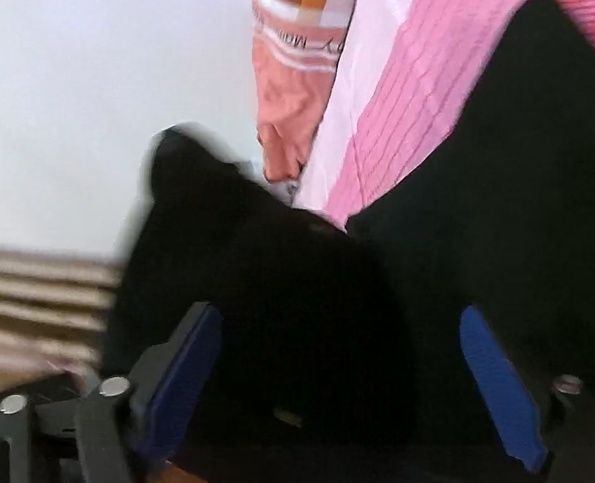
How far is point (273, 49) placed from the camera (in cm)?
50.9

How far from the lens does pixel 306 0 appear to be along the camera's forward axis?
404 millimetres

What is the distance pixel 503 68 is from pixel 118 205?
3.486ft

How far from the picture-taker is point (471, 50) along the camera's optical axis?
18.4cm

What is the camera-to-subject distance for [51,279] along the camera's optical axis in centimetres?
122.0

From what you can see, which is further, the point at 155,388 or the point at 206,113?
the point at 206,113

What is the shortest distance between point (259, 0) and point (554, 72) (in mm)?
465

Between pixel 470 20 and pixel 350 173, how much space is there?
249mm

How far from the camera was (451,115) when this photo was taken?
211 mm

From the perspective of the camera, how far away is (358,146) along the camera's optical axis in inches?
15.54

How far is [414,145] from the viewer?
263mm

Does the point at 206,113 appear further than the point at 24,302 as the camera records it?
No

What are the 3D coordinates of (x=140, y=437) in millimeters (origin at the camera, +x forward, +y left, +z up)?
(65, 32, -39)

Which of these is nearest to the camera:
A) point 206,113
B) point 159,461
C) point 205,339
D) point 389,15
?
point 159,461

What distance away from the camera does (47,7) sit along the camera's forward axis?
19.61 inches

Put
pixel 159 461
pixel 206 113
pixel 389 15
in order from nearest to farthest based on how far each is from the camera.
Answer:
pixel 159 461, pixel 389 15, pixel 206 113

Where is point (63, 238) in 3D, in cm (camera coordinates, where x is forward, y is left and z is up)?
(114.5, 80.1, -1.1)

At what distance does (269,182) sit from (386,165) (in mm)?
441

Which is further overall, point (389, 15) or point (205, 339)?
point (389, 15)

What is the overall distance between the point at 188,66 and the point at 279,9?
30.0 cm

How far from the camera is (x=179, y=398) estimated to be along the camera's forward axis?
0.09 meters

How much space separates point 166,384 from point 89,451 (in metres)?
0.03

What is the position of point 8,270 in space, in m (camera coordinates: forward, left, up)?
(1.132, 1.072, -0.136)
